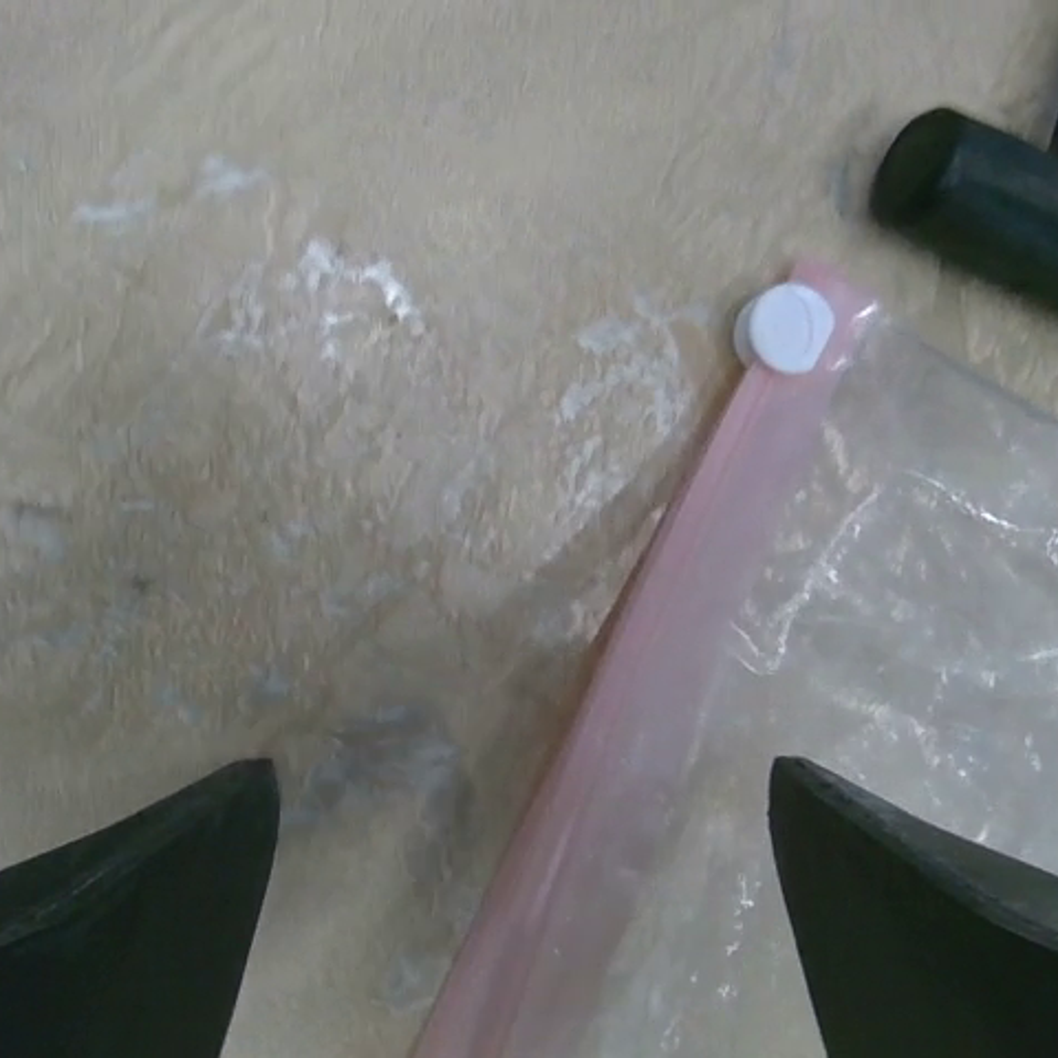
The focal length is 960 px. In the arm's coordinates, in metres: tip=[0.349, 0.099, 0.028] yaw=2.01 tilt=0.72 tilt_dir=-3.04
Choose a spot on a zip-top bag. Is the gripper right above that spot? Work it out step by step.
Zip-top bag: at (1015, 664)
Going straight down, the gripper lands at: (483, 742)
Error right in the picture ≈ 0.119 m
Error up in the picture ≈ 0.006 m
Picture right, in the arm's axes = (cos(yaw), sin(yaw)) = (cos(2.01), sin(2.01)) = (-0.425, 0.905)
Picture up, in the arm's axes = (-sin(yaw), cos(yaw)) = (-0.905, -0.425)
Move = error right × picture right + error up × picture up = 0.119 × (-0.425, 0.905) + 0.006 × (-0.905, -0.425) = (-0.056, 0.105) m
New position = tip + move = (0.349, 0.099) + (-0.056, 0.105) = (0.293, 0.204) m
Length of the move = √((-0.056)² + 0.105²) = 0.119 m
Lined up (within 0.02 m)? 0.119 ≥ 0.02, so no
